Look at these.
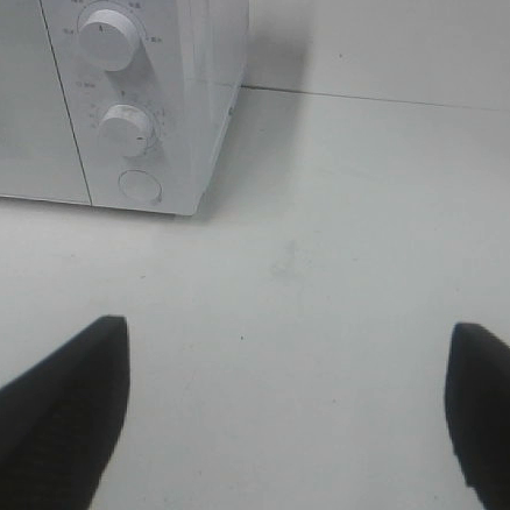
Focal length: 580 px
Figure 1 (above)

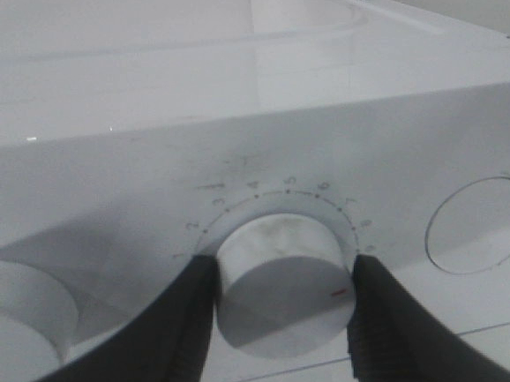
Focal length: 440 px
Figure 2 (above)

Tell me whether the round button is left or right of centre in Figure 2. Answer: Right
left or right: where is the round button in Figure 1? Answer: Left
